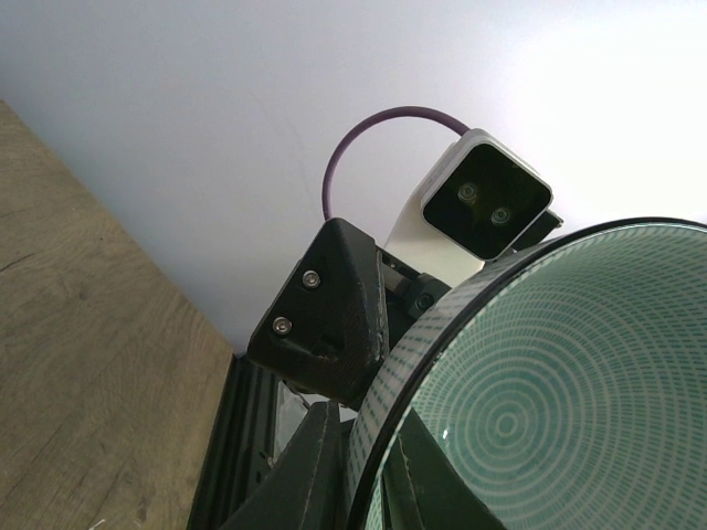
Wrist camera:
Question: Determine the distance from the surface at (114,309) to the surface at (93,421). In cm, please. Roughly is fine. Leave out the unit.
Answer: 14

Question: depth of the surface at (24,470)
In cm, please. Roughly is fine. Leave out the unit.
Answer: 28

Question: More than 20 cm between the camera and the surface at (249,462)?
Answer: Yes

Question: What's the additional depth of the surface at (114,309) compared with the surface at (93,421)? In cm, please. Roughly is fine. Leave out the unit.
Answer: 11

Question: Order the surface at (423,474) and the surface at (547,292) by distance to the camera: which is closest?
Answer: surface at (423,474)

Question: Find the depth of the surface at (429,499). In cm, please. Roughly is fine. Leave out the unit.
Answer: 6

